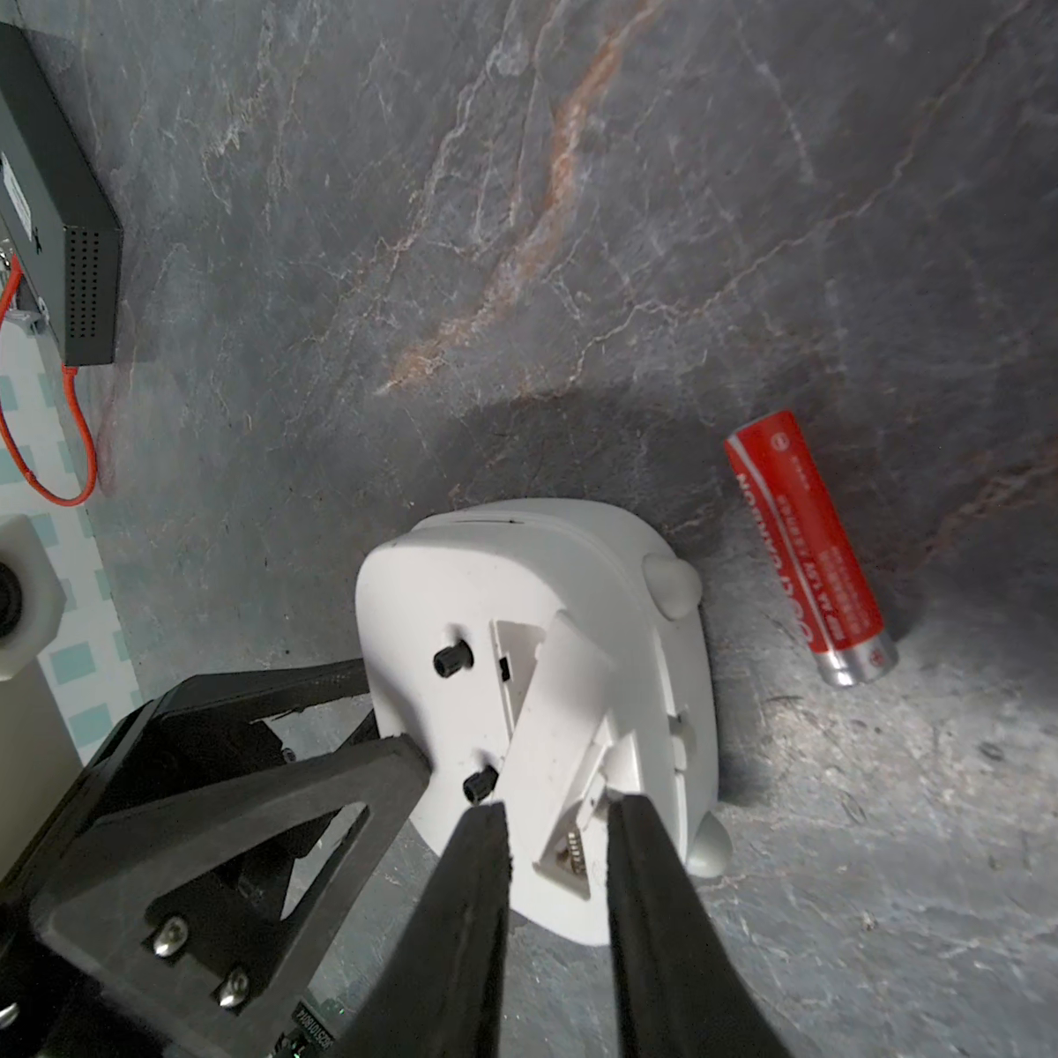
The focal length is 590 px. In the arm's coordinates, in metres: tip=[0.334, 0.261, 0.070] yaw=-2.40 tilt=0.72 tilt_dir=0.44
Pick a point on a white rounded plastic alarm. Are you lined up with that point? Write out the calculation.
White rounded plastic alarm: at (547, 569)
Spot straight below the gripper: (673, 741)
Gap right in the picture: about -0.025 m
Gap up in the picture: about 0.032 m
Picture right, in the arm's axes = (cos(yaw), sin(yaw)) = (cos(-2.40), sin(-2.40)) = (-0.737, -0.675)
Picture up, in the arm's axes = (-sin(yaw), cos(yaw)) = (0.675, -0.737)
Move = gap right * picture right + gap up * picture up = -0.025 * (-0.737, -0.675) + 0.032 * (0.675, -0.737) = (0.040, -0.007) m
Goal = tip + move = (0.334, 0.261) + (0.040, -0.007) = (0.374, 0.254) m
Distance to move = sqrt(0.040^2 + (-0.007)^2) = 0.041 m
Lined up (within 0.02 m)? 0.041 >= 0.02, so no
